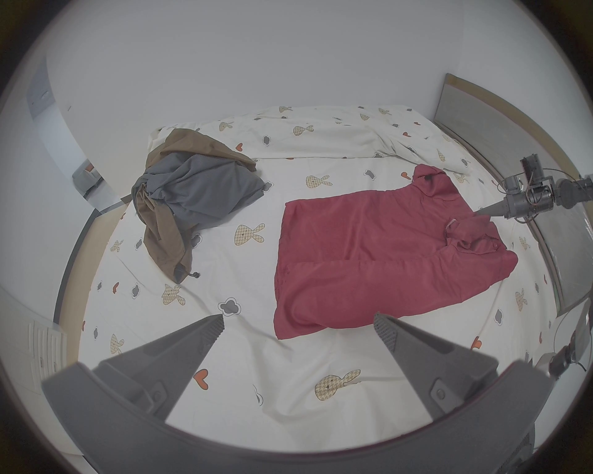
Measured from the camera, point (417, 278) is 27.3 centimeters away.
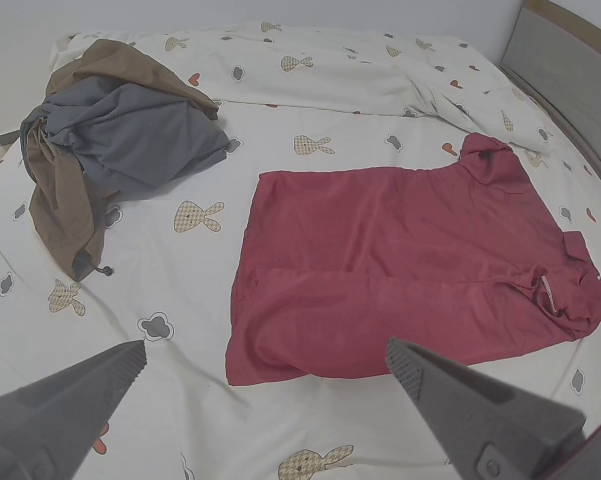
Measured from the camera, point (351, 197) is 40.9 centimeters away.
